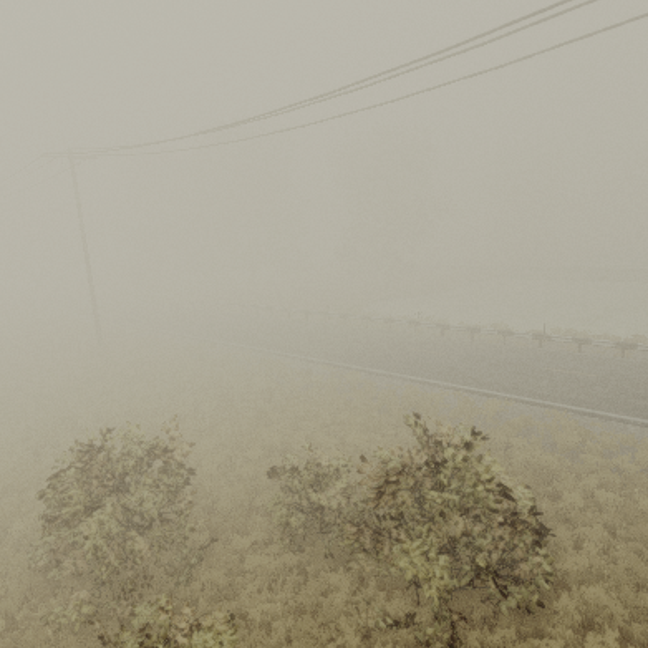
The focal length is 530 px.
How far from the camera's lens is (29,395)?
2554 cm

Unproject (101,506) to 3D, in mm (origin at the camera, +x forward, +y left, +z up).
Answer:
(10258, 3988, -3304)

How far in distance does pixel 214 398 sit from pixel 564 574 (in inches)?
602

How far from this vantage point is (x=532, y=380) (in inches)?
820

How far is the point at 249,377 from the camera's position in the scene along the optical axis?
84.4 feet

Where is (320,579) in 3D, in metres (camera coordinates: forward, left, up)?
(10.48, 0.02, -4.91)

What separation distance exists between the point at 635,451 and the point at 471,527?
28.2ft

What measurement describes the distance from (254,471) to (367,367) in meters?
10.9

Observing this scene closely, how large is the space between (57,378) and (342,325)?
16891 millimetres

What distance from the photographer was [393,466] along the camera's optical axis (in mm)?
8478

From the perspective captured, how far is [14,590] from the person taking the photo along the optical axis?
37.4ft

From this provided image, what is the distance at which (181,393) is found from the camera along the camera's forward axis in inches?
934

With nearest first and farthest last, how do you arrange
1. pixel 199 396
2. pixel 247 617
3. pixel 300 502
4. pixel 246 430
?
pixel 247 617
pixel 300 502
pixel 246 430
pixel 199 396

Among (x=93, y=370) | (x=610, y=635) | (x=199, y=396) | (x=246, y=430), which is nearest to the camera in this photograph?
(x=610, y=635)

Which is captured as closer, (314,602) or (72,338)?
(314,602)

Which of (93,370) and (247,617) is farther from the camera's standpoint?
(93,370)

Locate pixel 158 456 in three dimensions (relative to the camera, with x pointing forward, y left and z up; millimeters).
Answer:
(10644, 3121, -2523)

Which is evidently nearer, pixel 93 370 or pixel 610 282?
pixel 93 370
